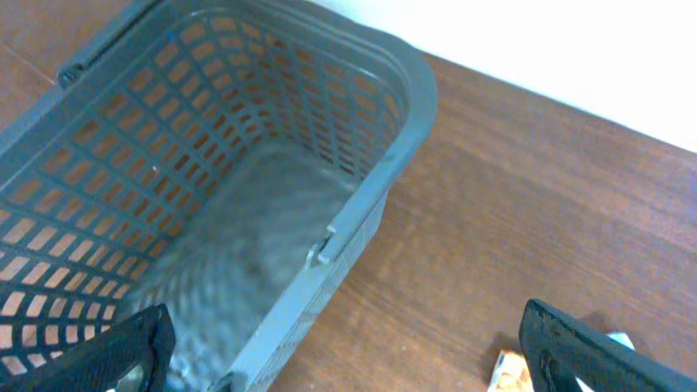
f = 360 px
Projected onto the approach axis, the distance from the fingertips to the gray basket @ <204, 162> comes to 38 cm.
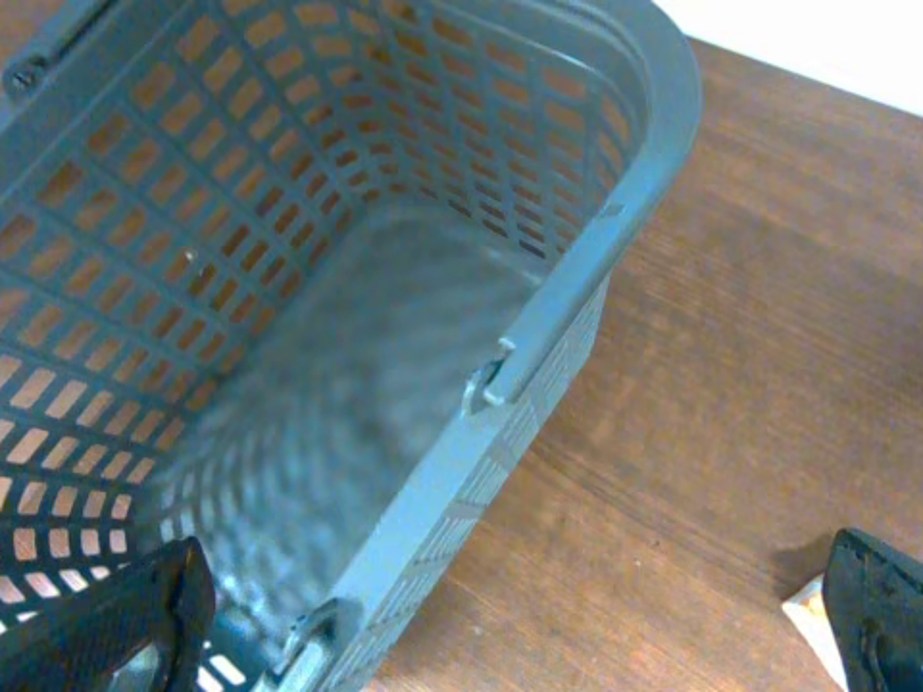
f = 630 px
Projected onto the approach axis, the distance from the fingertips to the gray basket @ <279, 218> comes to 39 cm.
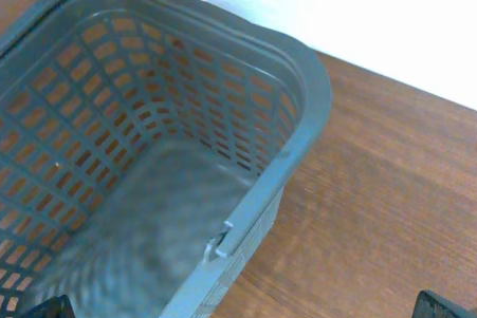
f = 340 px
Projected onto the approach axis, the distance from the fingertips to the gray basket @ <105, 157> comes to 38 cm.
